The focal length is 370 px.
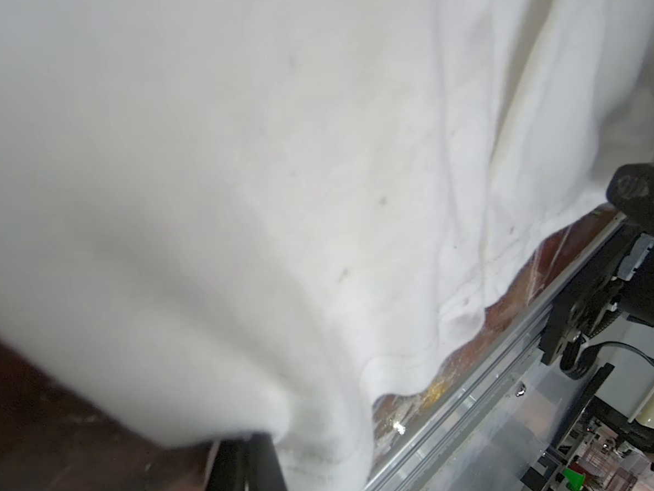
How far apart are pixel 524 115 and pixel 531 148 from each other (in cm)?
1.9

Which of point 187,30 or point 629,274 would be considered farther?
point 629,274

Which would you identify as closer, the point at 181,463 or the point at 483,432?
the point at 181,463

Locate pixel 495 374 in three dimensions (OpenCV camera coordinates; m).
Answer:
(0.097, 0.072, 0.253)

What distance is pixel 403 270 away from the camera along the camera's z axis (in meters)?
0.096

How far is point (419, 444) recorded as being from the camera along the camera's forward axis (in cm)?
20.9

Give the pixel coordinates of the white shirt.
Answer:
(180,135)

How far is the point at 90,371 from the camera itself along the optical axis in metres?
0.057

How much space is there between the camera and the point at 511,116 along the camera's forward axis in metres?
0.105

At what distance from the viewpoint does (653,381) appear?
710 millimetres

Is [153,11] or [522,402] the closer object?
[153,11]

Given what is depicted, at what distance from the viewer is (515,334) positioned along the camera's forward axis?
24.1cm

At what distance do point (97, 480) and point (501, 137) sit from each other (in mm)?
120

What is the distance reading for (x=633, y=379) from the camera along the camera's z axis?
0.720 meters

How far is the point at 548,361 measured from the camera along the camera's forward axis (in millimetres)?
305

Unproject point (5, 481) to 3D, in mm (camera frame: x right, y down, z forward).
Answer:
(-54, 38, 54)

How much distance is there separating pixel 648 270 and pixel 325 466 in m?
0.309

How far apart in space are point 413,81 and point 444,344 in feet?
0.319
